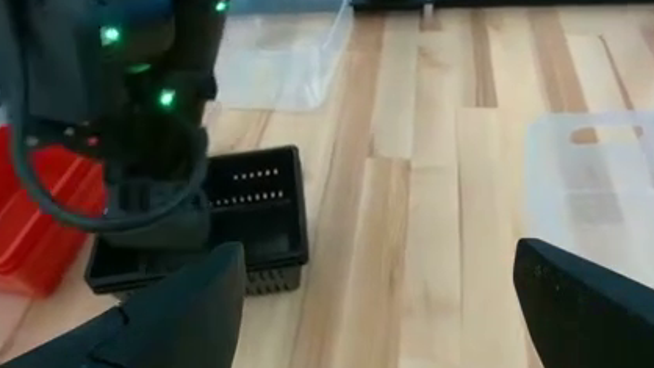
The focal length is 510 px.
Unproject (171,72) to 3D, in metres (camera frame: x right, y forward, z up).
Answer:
(-0.090, 0.291, 0.064)

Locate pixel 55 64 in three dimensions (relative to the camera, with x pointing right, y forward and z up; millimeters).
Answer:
(-122, 226, 53)

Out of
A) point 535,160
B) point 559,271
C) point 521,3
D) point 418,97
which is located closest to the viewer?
point 559,271

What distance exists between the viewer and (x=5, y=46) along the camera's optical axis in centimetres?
22.9

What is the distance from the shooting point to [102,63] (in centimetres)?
22.5

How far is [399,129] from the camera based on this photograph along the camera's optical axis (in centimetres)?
52.7

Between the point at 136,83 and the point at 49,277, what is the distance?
9.40 inches

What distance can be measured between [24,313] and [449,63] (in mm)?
502

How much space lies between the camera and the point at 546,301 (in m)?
0.093

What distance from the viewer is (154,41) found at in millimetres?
242

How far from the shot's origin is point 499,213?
43.6cm

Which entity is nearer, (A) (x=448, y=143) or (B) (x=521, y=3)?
(A) (x=448, y=143)

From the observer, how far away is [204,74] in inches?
11.99

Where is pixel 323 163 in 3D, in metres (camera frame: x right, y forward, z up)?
(-0.004, 0.504, 0.020)

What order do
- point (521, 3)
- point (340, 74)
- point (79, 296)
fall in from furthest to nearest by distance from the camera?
1. point (521, 3)
2. point (340, 74)
3. point (79, 296)

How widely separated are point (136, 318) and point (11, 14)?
0.209 m

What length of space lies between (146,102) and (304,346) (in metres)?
0.205

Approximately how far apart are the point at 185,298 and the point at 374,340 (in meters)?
0.312

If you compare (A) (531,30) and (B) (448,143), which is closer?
(B) (448,143)

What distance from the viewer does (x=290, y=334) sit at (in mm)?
380

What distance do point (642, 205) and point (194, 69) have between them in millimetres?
377

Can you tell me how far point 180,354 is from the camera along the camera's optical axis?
7.4 centimetres

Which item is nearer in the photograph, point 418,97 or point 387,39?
point 418,97
